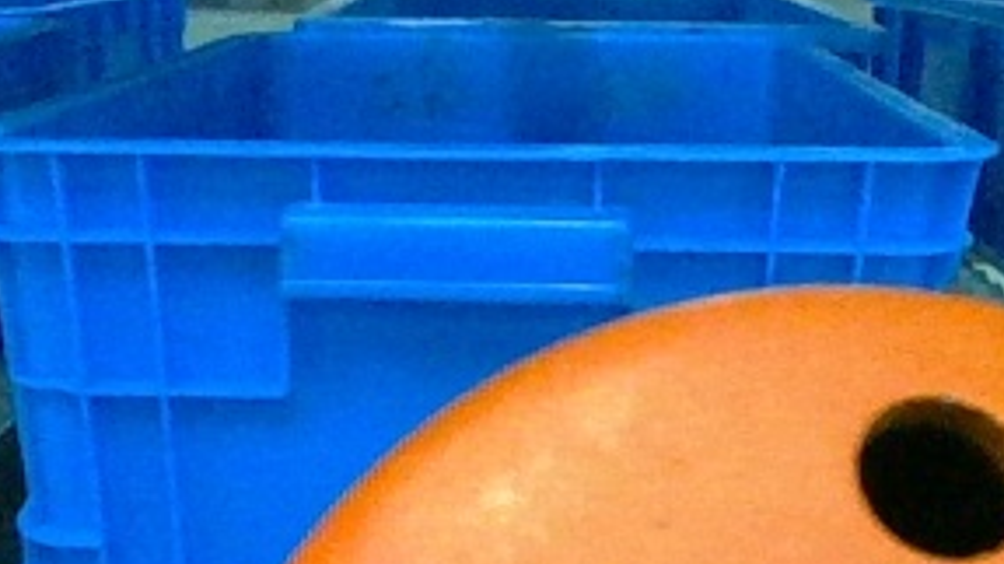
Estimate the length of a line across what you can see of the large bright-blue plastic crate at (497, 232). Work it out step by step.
Real size ≈ 33.3 cm
Opposite edges: (18, 395), (900, 96)
Size in pixels = √((900 − 18)² + (395 − 96)²) = 931 px
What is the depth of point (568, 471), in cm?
7.7
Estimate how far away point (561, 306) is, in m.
0.424
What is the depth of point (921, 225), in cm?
41.7
